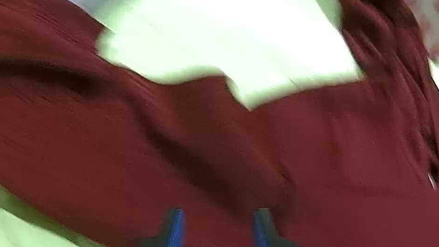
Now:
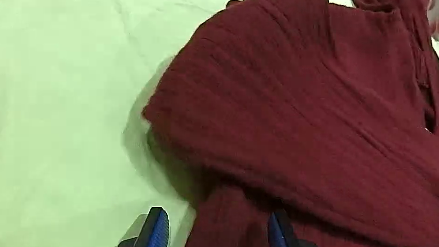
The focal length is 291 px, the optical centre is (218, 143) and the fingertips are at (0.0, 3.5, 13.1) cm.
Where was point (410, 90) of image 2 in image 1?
[414, 145]
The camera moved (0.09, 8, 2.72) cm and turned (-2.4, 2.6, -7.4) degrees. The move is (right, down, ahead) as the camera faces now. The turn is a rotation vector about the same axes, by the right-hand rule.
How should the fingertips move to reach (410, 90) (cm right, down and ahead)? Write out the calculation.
Match in image 1: (414, 145)
Lens distortion: too large to triangulate
Estimated depth ≈ 25.6 cm
Right of the camera ≈ 20.3 cm
Down from the camera ≈ -5.7 cm
Offset = (right, down, depth) - fingertips = (20.3, -5.7, 25.6) - (0.0, 3.5, 13.1) = (20.3, -9.2, 12.5) cm
If I closed now, would that point be between the fingertips? no
